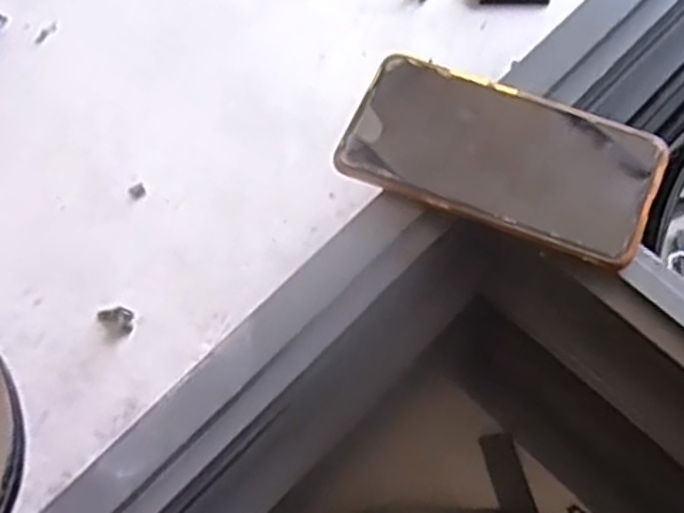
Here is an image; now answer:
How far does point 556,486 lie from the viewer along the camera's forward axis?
608 millimetres

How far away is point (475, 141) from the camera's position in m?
0.448

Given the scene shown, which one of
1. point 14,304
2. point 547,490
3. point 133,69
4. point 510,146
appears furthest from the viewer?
point 133,69

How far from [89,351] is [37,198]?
0.142 meters

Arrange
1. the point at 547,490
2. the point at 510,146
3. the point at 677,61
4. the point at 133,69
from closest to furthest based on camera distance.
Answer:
the point at 510,146, the point at 677,61, the point at 547,490, the point at 133,69

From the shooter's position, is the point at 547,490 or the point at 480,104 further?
the point at 547,490

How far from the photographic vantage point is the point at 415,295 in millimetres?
475

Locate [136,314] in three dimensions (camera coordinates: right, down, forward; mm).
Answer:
(-155, 44, 706)

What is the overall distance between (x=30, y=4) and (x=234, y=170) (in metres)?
0.258

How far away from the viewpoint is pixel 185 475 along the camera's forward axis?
427 mm

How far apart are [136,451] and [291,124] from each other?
1.294ft

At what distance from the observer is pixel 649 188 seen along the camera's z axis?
42.5cm

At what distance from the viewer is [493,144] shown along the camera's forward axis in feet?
1.461

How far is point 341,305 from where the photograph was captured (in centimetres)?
44.7

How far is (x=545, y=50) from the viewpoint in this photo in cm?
48.2

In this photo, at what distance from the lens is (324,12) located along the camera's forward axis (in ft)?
2.612

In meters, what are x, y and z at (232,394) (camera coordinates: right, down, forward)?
(-0.050, 0.064, 0.427)

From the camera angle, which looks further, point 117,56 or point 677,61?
point 117,56

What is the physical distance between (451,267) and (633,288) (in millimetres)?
101

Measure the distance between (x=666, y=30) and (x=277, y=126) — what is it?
34.8cm

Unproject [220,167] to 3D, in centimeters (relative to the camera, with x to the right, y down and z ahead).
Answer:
(-9.8, -7.4, 74.7)

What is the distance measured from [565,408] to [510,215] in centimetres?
25.0

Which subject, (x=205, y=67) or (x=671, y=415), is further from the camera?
(x=205, y=67)
